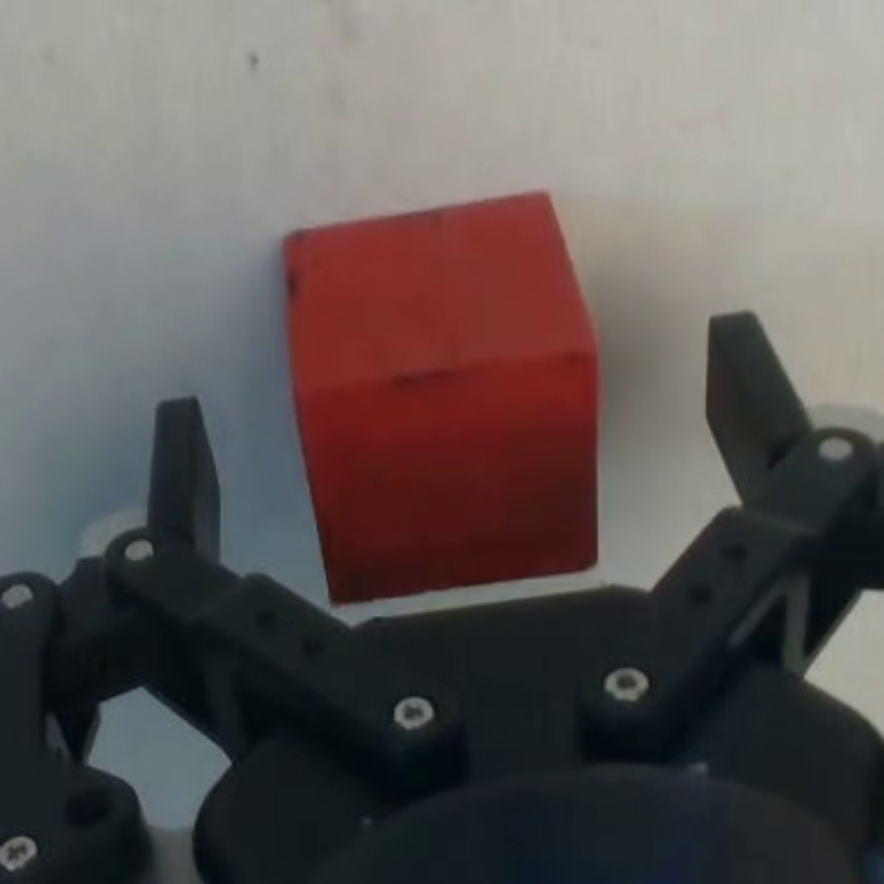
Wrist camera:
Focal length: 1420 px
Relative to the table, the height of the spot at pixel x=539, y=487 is 0.051 m.
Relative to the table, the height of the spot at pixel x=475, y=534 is 0.051 m.
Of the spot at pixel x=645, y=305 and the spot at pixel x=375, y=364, the spot at pixel x=375, y=364 is higher.
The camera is 0.237 m above the table.
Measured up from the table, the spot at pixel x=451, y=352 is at 0.045 m.
